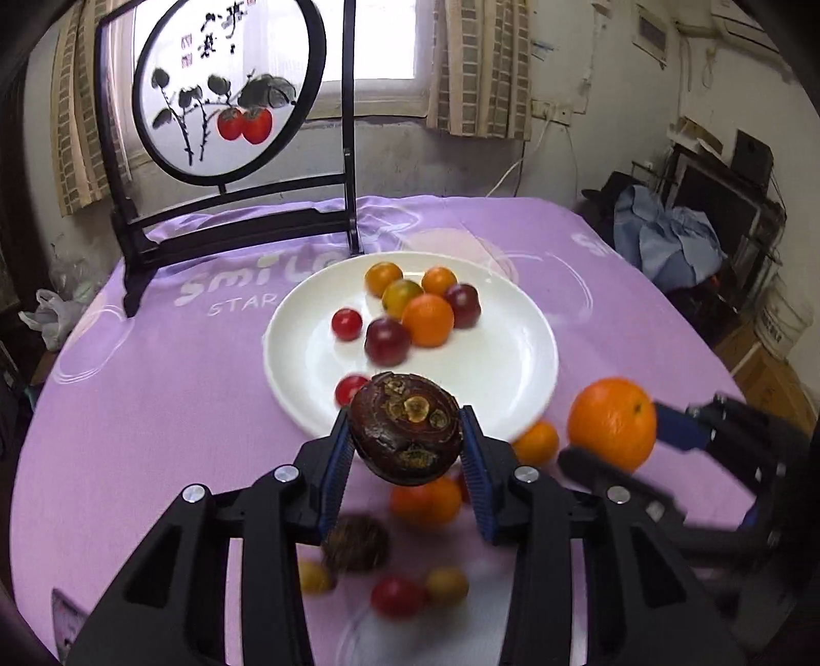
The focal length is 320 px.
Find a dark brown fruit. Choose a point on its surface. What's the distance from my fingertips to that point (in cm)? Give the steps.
Where the fingertips would meet: at (404, 419), depth ≈ 13.1 cm
Dark brown fruit: at (406, 429), depth ≈ 9.9 cm
Ahead = object depth - fingertip depth = 9.9 - 13.1 = -3.2 cm
Right of the fingertips ≈ 0.1 cm
Down from the fingertips ≈ -0.5 cm
Total distance = √(ahead² + right² + down²) = √((-3.2)² + 0.1² + (-0.5)²) = 3.2 cm
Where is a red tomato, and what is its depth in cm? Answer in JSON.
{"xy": [397, 596], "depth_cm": 13.0}
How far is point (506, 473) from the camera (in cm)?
8.0
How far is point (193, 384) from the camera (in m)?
0.247
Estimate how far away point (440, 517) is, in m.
0.164
